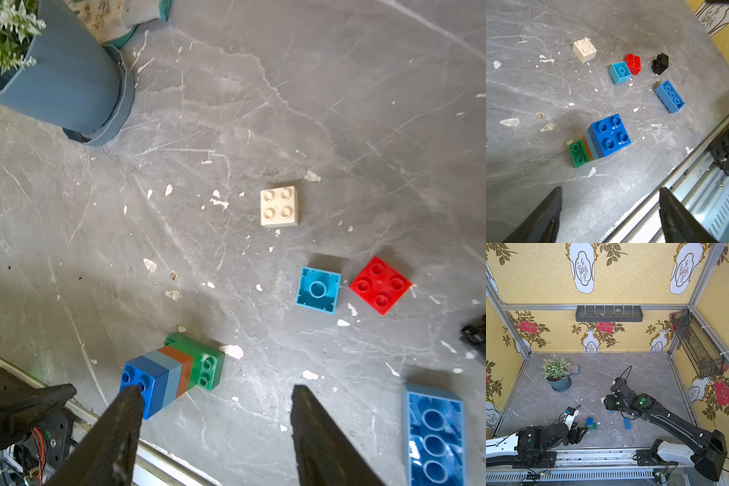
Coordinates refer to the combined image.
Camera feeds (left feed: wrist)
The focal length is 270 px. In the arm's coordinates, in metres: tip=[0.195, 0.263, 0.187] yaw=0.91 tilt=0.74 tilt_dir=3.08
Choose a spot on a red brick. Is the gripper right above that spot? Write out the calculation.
Red brick: at (381, 285)
Spot straight below the gripper: (300, 326)
Offset right in the image: about 0.064 m
Offset up in the image: about 0.036 m
Image right, in the arm's axes = (cos(yaw), sin(yaw)) = (cos(0.91), sin(0.91)) = (0.614, 0.790)
Image up, in the arm's axes = (-sin(yaw), cos(yaw)) = (-0.790, 0.614)
Move = offset right * image right + offset up * image up = 0.064 * (0.614, 0.790) + 0.036 * (-0.790, 0.614) = (0.011, 0.073) m
Target = tip + move = (0.195, 0.263) + (0.011, 0.073) = (0.206, 0.336) m
Length of the move = sqrt(0.011^2 + 0.073^2) = 0.074 m
Lined up (within 0.02 m)? 0.074 >= 0.02, so no
